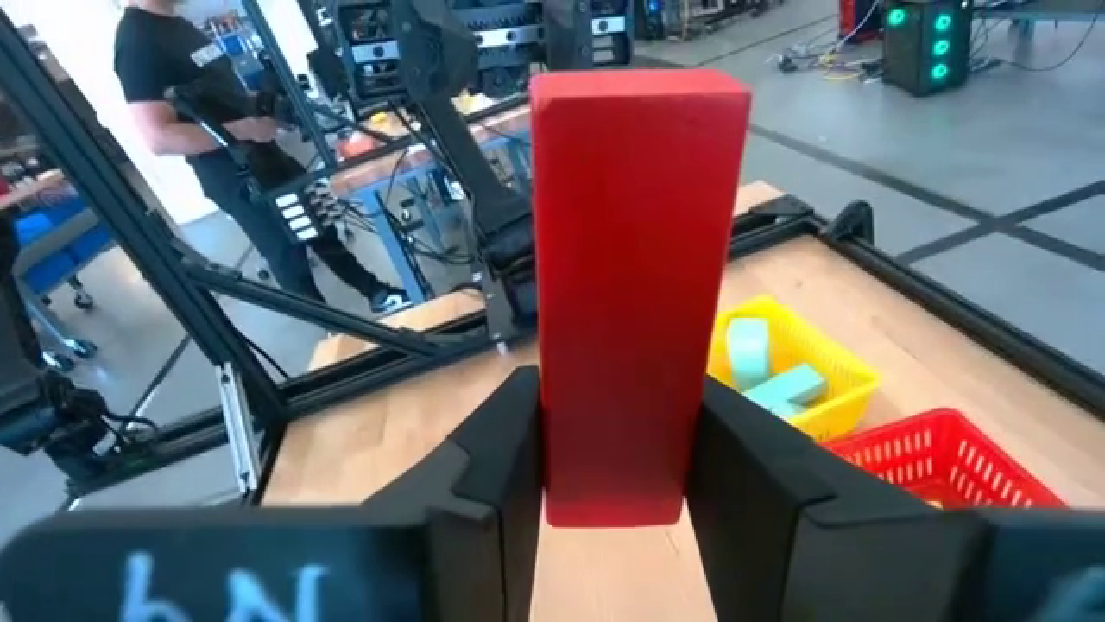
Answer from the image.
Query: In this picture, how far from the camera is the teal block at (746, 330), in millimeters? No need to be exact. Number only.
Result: 492
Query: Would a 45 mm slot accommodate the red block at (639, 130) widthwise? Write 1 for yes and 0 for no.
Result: 1
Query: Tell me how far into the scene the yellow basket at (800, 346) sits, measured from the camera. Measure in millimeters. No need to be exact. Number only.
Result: 499
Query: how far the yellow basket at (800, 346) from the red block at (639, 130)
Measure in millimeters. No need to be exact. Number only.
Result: 485
